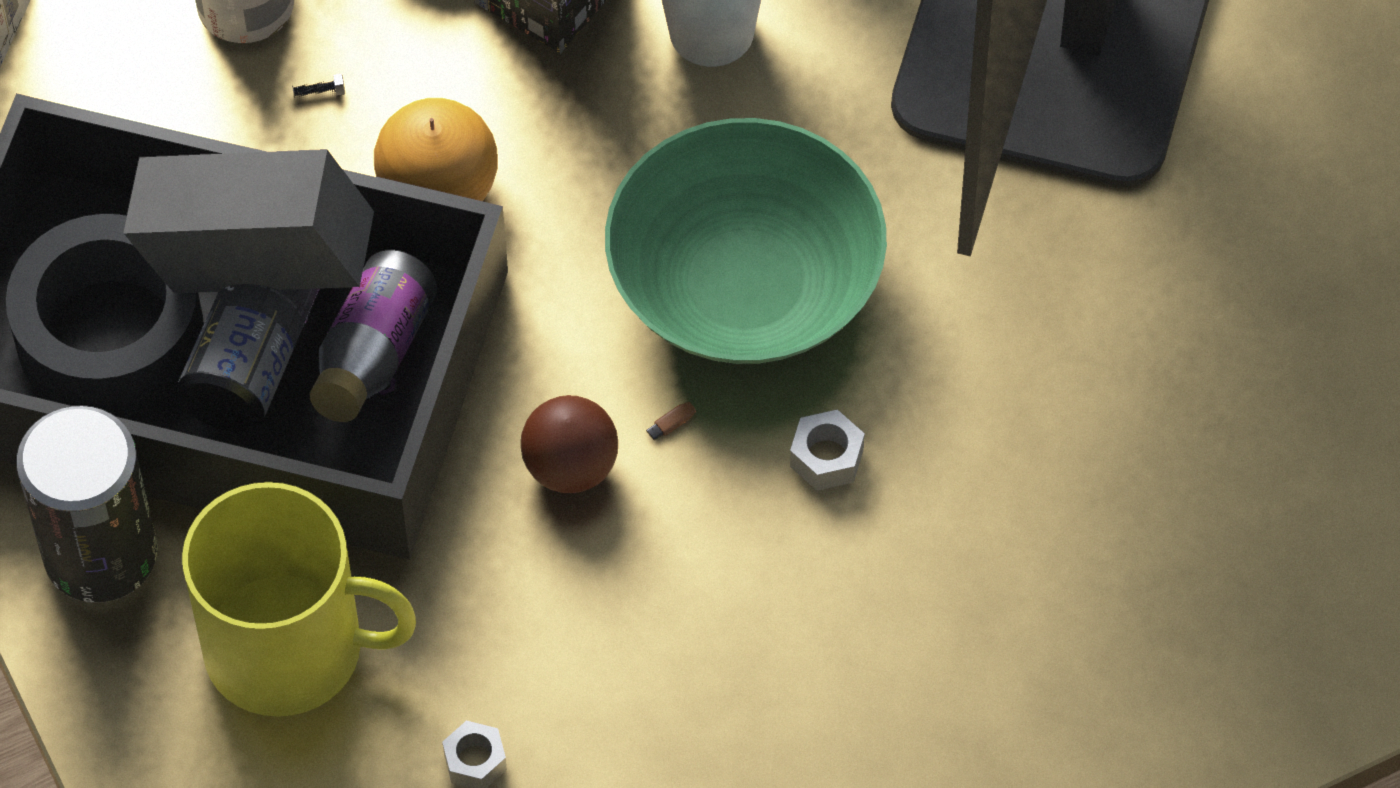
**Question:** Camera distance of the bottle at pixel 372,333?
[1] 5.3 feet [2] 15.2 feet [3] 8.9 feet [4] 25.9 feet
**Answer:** 3

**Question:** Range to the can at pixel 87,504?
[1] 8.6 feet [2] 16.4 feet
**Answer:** 1

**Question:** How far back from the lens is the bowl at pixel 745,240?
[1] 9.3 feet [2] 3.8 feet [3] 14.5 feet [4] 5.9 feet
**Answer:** 1

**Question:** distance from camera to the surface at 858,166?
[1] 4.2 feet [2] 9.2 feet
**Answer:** 2

